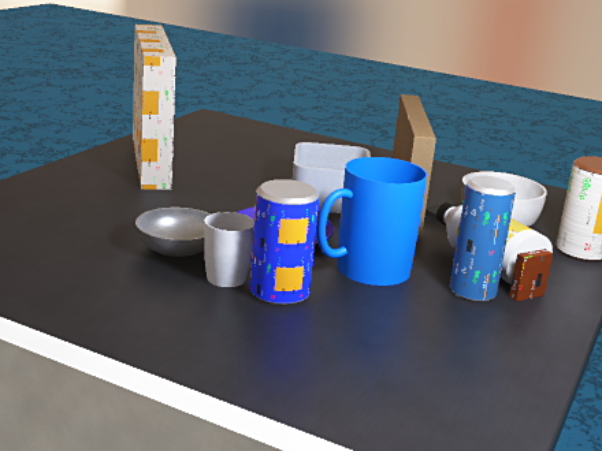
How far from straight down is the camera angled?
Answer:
Approximately 68°.
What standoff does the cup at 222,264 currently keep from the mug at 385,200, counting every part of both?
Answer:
Approximately 0.070 meters.
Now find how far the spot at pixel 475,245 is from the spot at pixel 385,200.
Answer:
Approximately 0.109 meters.
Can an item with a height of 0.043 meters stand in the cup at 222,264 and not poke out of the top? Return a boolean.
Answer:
True
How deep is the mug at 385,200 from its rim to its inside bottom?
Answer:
Approximately 0.118 meters.
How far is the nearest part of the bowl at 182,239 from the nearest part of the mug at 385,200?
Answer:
Approximately 0.121 meters.
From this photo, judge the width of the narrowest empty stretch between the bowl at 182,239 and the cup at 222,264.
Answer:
Approximately 0.017 meters.
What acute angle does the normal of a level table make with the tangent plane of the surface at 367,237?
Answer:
Approximately 2°.
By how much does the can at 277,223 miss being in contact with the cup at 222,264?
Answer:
Approximately 0.005 meters.
